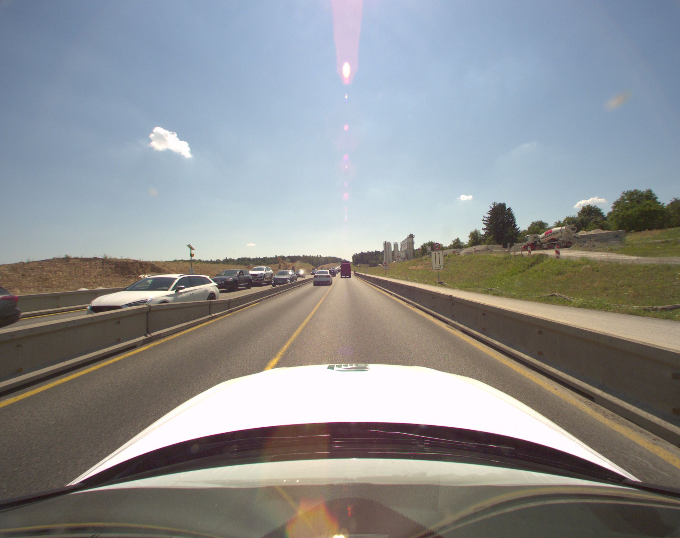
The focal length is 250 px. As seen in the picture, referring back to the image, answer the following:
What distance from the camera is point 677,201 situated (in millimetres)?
65605

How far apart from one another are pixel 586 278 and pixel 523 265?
293 inches

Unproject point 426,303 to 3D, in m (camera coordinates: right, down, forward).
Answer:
(2.89, 1.24, 9.01)

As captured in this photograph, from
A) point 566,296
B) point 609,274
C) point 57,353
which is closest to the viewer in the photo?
point 57,353

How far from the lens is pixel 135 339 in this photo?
5169 mm

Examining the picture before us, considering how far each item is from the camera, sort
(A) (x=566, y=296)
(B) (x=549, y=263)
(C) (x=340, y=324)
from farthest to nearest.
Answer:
(B) (x=549, y=263) > (A) (x=566, y=296) > (C) (x=340, y=324)

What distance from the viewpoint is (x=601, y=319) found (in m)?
7.32

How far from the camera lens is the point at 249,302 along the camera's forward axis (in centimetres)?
1126

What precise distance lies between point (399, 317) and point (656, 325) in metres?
6.59

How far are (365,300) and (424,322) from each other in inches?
210

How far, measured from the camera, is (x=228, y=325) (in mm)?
7105

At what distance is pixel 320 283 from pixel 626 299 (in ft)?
65.8

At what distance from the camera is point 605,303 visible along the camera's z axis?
9846mm

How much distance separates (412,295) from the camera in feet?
35.8

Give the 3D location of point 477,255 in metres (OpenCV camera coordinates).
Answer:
(17.79, -1.57, 34.20)

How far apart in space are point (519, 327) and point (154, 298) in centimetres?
926

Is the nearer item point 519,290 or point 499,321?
point 499,321

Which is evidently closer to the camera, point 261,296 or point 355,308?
point 355,308

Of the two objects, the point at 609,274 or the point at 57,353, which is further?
the point at 609,274

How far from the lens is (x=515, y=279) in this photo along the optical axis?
20.6 meters

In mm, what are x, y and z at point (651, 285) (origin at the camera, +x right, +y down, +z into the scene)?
(13895, 797, 11545)

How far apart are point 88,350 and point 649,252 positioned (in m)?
38.2

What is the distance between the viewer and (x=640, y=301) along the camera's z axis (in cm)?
1067
